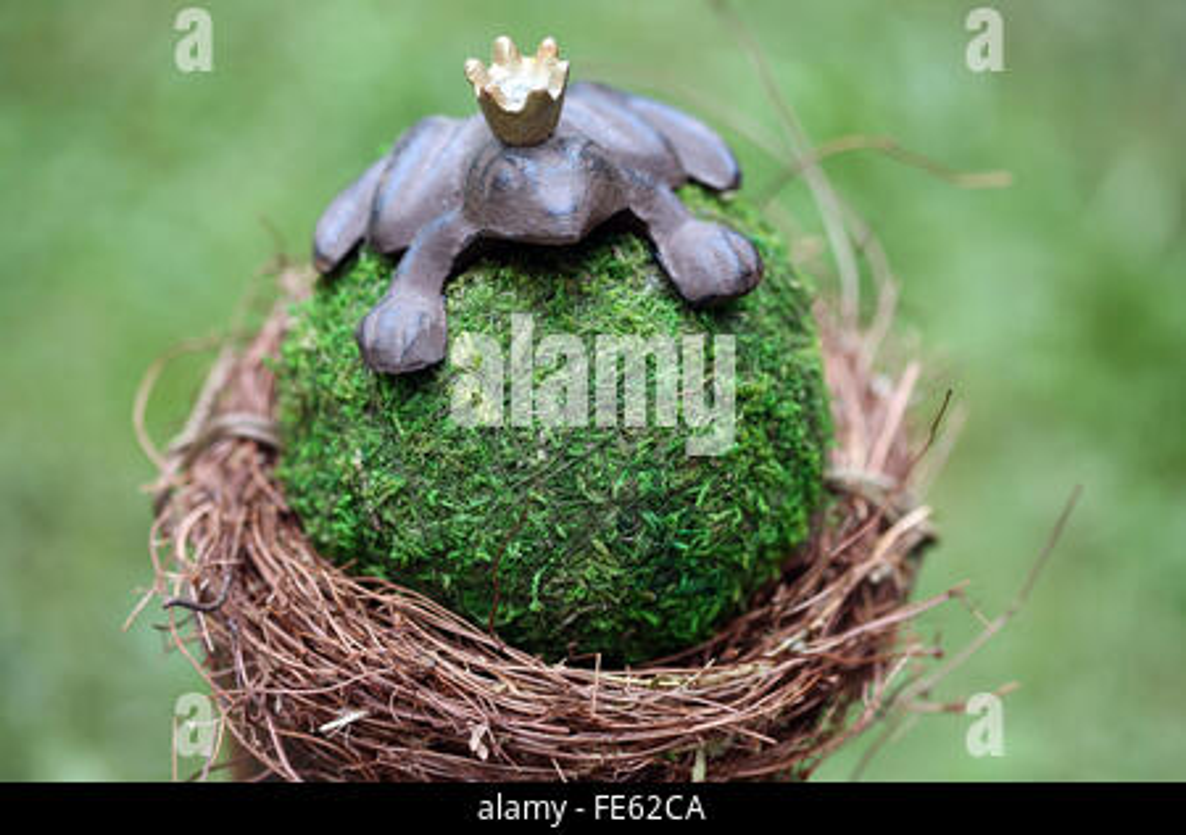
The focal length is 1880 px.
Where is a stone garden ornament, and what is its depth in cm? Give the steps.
Pixel: (531, 196)
Endpoints: (314, 238), (731, 154)
Apparent size = √((731 - 314)² + (238 - 154)²) = 425 px
Real size ≈ 9.0 cm
Distance = focal length × real size / apparent size = 1880 × 9.0 / 425 = 39.8 cm
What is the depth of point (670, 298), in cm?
39.9
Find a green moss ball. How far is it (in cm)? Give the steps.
Pixel: (567, 483)
Endpoints: (283, 451), (820, 451)
Apparent size = 820 - 283 = 537 px
Real size ≈ 11.4 cm
Distance = focal length × real size / apparent size = 1880 × 11.4 / 537 = 39.9 cm
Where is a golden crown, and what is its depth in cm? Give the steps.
Pixel: (520, 90)
Endpoints: (512, 40), (528, 143)
Apparent size = √((528 - 512)² + (143 - 40)²) = 104 px
Real size ≈ 2.1 cm
Distance = focal length × real size / apparent size = 1880 × 2.1 / 104 = 38.0 cm
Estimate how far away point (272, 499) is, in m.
0.44
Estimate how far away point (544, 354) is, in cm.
39.1
